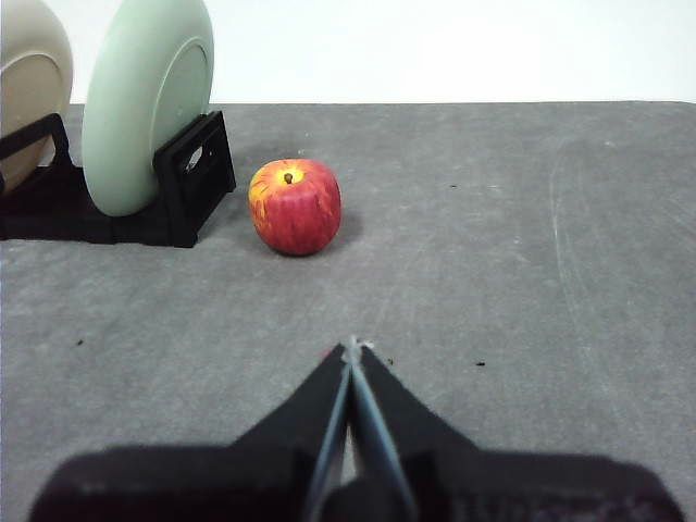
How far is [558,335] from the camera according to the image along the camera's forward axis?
30.2 centimetres

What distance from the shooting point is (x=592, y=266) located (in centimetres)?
36.1

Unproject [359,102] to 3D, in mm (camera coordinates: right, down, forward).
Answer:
(4, -231, 722)

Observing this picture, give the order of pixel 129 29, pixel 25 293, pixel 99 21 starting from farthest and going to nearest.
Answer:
1. pixel 99 21
2. pixel 25 293
3. pixel 129 29

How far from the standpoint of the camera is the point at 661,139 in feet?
1.841

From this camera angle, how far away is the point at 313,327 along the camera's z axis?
31.4 centimetres

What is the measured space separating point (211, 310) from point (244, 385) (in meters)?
0.075

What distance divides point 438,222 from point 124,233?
0.263m

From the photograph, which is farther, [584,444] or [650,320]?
[650,320]

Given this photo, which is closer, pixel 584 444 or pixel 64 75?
pixel 584 444

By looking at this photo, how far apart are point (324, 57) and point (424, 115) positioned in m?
0.167

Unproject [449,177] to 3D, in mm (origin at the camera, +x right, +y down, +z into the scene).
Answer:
(95, -83, 498)

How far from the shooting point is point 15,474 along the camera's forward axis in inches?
9.16

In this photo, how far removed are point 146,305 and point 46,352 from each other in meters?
0.064

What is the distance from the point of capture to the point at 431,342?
300mm

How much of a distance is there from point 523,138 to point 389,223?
25.5 centimetres

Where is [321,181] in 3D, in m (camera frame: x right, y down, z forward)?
(-0.026, -0.058, 0.358)

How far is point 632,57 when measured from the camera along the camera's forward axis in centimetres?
65.6

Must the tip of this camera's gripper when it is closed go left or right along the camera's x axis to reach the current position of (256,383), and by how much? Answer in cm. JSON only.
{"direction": "left", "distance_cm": 5.7}

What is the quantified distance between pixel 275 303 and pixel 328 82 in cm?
47.2

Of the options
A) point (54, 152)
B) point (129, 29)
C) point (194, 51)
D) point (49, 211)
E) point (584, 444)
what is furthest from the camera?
point (54, 152)

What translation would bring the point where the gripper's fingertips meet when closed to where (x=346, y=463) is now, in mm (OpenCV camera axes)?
(-5, 71, 100)

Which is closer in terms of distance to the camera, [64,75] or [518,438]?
[518,438]

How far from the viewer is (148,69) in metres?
0.323

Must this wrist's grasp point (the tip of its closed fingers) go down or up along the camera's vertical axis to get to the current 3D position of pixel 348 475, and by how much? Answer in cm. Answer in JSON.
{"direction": "down", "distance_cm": 7.7}

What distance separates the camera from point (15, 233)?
0.416 meters

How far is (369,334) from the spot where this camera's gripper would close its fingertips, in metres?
0.176
